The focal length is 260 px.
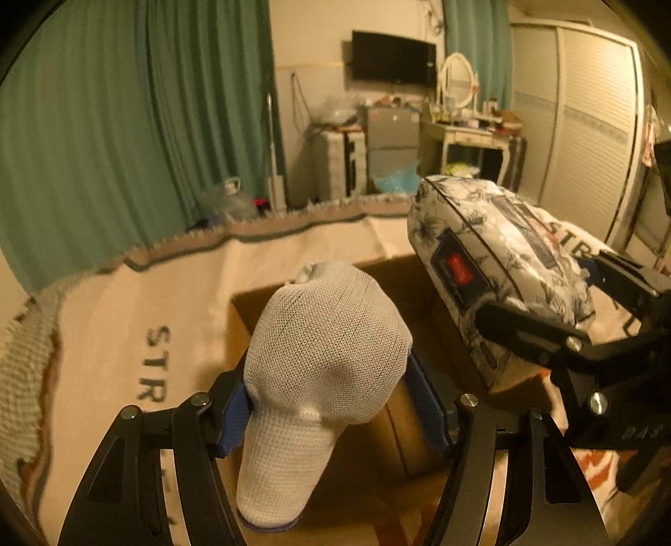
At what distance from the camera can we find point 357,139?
4.662 ft

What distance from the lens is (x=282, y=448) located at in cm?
7.8

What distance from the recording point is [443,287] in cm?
12.3

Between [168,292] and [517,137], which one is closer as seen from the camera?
[168,292]

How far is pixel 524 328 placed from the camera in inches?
3.08

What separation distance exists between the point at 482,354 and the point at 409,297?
159 mm

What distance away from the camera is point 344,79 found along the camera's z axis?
57.28 inches

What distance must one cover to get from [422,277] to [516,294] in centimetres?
15.5

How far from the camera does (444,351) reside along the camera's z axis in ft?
0.846

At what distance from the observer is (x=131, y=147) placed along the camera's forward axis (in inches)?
39.11

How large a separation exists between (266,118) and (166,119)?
76.7cm

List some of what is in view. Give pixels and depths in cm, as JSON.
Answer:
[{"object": "open cardboard box", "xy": [420, 294], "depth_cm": 25.9}]

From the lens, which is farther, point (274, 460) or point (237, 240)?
point (237, 240)

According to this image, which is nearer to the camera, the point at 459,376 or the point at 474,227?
the point at 474,227

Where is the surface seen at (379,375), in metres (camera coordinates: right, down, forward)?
(0.017, 0.033, 0.088)

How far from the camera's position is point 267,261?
381 mm

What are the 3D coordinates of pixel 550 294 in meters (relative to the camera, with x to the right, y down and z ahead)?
(0.096, 0.005, 0.083)

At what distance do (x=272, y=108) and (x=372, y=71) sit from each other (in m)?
0.789
